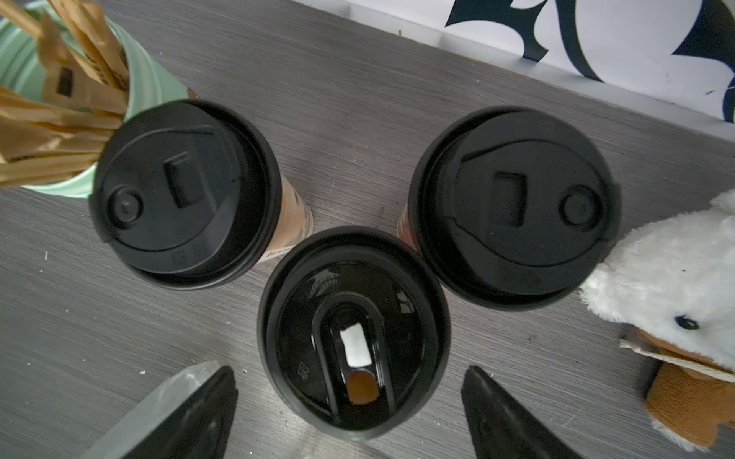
Which side border of the image, right or left, has more space between it and the plush bear at pixel (644, 281)?
(A) right
(B) left
(B) left
Would the brown paper-wrapped stick at pixel (72, 118) get closer to the centre if the camera's view shifted right?
(A) yes
(B) no
(B) no
Cutting away the image from the bottom up, is the brown paper-wrapped stick at pixel (72, 118) gone before the plush bear at pixel (644, 281)?
(A) no
(B) yes
(A) no
Which would a tape measure from the camera show a bigger reading for, the brown paper-wrapped stick at pixel (72, 118) or the plush bear at pixel (644, 281)?
(A) the brown paper-wrapped stick
(B) the plush bear
(B) the plush bear
Does the right side of the frame lie nearer to the brown paper-wrapped stick at pixel (72, 118) than the left side does?
(A) no
(B) yes
(A) no
